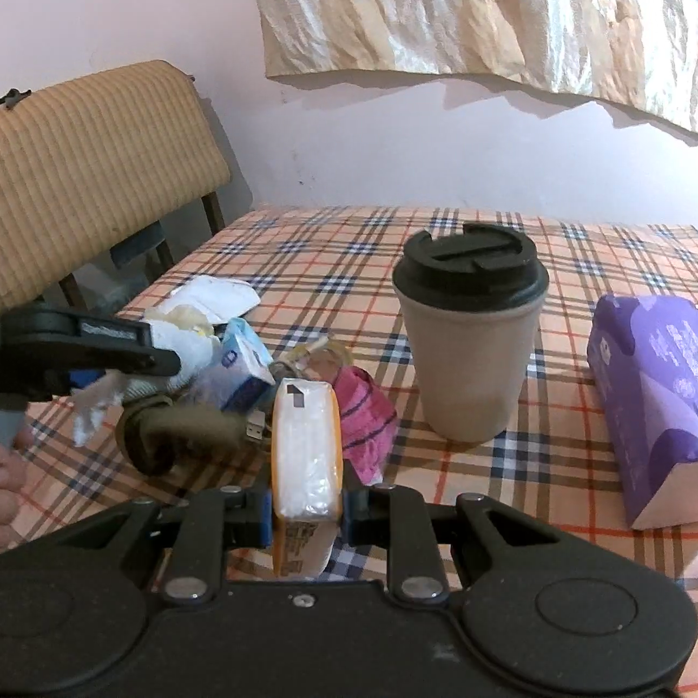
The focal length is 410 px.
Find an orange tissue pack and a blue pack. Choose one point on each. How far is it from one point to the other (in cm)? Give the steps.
Orange tissue pack: pixel (305, 455), depth ≈ 11.5 cm
Blue pack: pixel (242, 363), depth ≈ 26.0 cm
Offset across the image ≈ 5.0 cm
Depth offset = 26.0 - 11.5 = 14.5 cm
Distance = √(offset across the image² + depth offset²) = √(5.0² + 14.5²) = 15.3 cm
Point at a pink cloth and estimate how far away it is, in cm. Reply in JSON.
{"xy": [364, 422], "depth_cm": 19.7}
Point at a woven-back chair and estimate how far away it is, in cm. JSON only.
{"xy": [74, 173], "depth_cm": 68.5}
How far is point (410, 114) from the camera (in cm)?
84.6
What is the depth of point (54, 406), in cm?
35.0
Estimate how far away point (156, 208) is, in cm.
86.1
